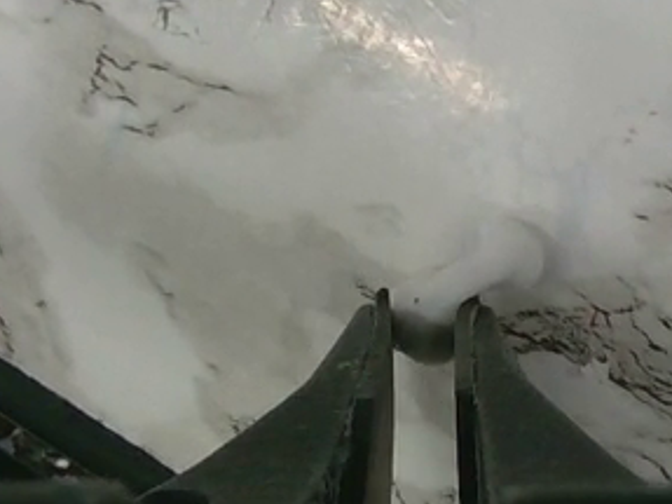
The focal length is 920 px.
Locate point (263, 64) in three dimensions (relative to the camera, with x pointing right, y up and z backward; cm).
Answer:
(-1.2, 3.2, -16.0)

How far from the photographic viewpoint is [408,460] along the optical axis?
0.18 m

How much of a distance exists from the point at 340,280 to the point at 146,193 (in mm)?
40

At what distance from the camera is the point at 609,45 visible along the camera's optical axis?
0.14 meters

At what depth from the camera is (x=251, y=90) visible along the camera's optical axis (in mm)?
162

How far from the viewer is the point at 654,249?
145mm

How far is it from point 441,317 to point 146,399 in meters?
0.07

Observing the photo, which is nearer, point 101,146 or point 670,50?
point 670,50

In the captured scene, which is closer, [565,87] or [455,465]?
[565,87]

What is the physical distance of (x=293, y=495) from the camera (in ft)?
0.26

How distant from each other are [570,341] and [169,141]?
3.16 inches

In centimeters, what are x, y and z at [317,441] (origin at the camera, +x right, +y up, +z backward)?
(-0.2, -1.9, -9.3)

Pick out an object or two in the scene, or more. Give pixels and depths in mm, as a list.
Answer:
- tiny white earbud [424,317]: 164 mm

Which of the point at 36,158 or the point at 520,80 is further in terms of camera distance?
the point at 36,158

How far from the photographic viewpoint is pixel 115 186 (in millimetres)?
180

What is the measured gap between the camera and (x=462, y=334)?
0.14 meters

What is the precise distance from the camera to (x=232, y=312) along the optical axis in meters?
0.18

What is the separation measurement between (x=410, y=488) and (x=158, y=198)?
0.239 feet
